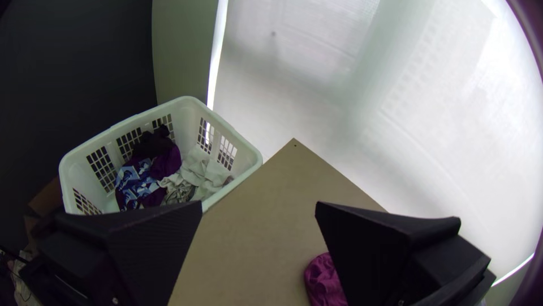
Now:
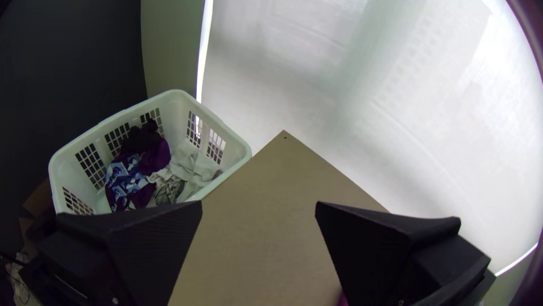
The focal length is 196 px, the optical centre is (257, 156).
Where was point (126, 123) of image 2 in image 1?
[138, 128]
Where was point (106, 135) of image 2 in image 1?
[118, 139]
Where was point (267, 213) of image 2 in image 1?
[278, 219]
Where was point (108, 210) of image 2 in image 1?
[116, 212]
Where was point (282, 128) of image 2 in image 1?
[292, 136]
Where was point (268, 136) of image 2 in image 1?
[278, 144]
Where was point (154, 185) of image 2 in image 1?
[165, 189]
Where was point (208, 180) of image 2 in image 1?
[219, 186]
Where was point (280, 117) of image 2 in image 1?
[290, 125]
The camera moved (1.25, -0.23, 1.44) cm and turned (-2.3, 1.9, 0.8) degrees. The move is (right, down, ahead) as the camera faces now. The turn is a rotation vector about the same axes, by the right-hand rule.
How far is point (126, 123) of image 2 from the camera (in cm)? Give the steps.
Same point in image 1: (138, 128)
Lens distortion: too large to triangulate
Depth ≈ 54.3 cm
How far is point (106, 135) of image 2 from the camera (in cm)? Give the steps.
Same point in image 1: (118, 139)
Lens distortion: too large to triangulate
Depth ≈ 49.4 cm
